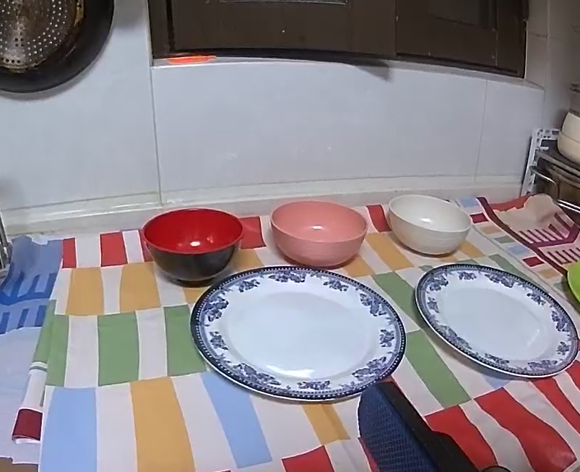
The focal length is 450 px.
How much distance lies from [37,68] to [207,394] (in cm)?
43.9

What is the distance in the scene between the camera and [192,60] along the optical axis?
23.00 inches

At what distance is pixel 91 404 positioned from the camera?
13.05 inches

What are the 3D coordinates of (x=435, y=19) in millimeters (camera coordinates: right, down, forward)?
(288, -387, 718)

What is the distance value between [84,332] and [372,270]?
36.3 cm

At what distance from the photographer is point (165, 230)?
53.9cm

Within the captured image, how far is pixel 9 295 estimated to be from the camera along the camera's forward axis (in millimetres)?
465

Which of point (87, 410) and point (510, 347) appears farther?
point (510, 347)

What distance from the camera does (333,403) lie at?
0.366m

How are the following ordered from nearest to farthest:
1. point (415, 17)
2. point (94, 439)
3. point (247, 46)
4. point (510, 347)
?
point (94, 439) < point (510, 347) < point (247, 46) < point (415, 17)

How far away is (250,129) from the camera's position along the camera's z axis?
0.632m

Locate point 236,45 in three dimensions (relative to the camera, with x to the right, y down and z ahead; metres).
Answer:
(-0.066, -0.279, 0.606)

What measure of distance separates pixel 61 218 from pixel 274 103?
35.3cm

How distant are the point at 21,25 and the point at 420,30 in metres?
0.639

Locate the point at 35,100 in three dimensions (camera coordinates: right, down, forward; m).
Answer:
(-0.333, -0.191, 0.509)

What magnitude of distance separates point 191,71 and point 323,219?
0.274 metres

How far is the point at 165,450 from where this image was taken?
0.992 ft

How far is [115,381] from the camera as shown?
1.185 feet

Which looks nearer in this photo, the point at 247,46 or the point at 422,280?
the point at 422,280

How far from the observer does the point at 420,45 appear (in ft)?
2.393

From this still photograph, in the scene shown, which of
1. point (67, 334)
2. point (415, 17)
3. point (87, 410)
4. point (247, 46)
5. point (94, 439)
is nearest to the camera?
point (94, 439)

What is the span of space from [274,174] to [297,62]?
0.569 feet

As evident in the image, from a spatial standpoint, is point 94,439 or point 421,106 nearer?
point 94,439
